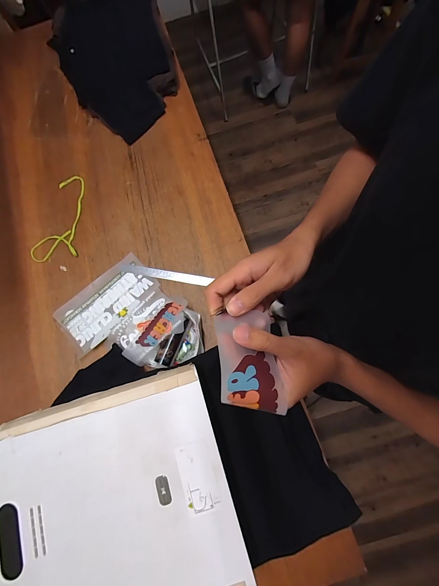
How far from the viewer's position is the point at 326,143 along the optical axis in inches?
69.91

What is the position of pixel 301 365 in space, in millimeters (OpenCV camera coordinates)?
(80, 71, 256)

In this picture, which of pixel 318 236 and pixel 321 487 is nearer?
pixel 318 236

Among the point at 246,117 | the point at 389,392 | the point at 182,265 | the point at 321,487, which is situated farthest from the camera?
the point at 246,117

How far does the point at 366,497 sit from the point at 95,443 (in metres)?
1.40

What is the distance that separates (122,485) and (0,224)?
2.937 feet

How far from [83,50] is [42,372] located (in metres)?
1.10

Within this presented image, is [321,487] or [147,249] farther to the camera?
[147,249]

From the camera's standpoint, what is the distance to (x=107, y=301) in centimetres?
76.8

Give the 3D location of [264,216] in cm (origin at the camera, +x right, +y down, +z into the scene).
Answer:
(28.9, -48.5, 167.9)

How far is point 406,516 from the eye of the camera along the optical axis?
1.25 meters

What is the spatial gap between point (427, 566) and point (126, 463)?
5.344ft

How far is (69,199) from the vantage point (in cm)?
85.6

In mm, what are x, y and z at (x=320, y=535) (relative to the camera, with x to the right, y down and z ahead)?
(224, 537, 578)

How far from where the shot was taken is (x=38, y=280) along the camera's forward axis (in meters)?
0.80

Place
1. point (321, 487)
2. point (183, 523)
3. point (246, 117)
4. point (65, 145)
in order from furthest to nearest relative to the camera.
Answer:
1. point (246, 117)
2. point (65, 145)
3. point (321, 487)
4. point (183, 523)

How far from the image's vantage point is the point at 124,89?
1.04m

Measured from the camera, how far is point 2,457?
52.5 centimetres

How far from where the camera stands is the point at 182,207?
0.83 m

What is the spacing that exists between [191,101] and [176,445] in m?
1.05

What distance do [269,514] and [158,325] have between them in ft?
1.64

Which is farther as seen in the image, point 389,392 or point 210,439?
point 210,439

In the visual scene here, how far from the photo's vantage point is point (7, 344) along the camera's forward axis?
75.7cm
